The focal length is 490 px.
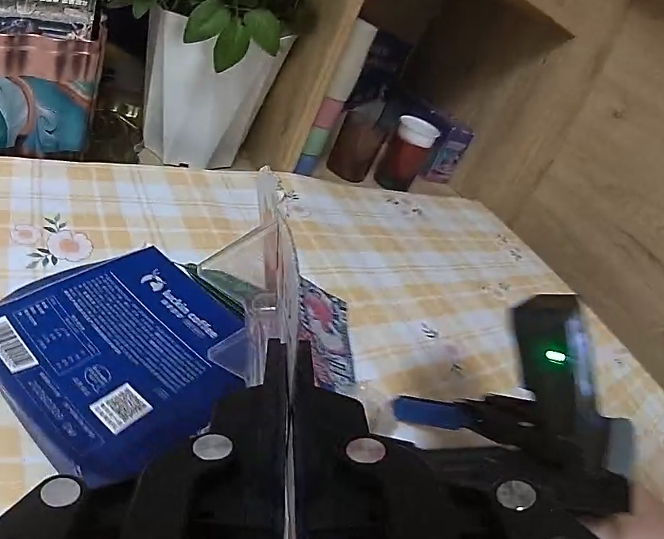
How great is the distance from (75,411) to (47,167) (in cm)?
30.3

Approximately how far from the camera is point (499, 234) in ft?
2.462

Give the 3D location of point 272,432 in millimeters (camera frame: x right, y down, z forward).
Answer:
(-11, 31, 90)

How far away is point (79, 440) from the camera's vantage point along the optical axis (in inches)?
7.90

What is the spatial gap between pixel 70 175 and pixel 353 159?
0.424m

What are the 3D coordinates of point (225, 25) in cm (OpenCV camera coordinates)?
(-9.2, -21.6, 38.7)

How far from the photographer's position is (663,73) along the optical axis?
2.107 feet

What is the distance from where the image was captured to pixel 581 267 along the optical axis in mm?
805

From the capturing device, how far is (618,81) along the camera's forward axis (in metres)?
0.716

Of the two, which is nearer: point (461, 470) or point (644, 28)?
point (461, 470)

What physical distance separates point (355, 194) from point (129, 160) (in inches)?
11.58

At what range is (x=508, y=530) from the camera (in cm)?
6.3

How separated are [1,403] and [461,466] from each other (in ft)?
0.824

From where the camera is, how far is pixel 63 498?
2.48 inches

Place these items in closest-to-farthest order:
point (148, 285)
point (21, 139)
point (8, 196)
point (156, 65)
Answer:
point (148, 285) < point (8, 196) < point (21, 139) < point (156, 65)

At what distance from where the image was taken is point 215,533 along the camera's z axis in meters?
0.071

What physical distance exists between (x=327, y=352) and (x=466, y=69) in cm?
71.0

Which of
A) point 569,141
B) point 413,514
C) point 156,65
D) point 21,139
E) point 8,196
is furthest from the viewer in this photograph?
point 569,141

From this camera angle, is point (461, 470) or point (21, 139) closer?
point (461, 470)

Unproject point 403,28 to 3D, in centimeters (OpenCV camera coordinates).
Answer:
(15.4, -48.2, 89.6)

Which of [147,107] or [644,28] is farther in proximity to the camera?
[644,28]

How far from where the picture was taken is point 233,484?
78 mm

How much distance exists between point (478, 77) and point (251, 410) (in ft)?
2.883
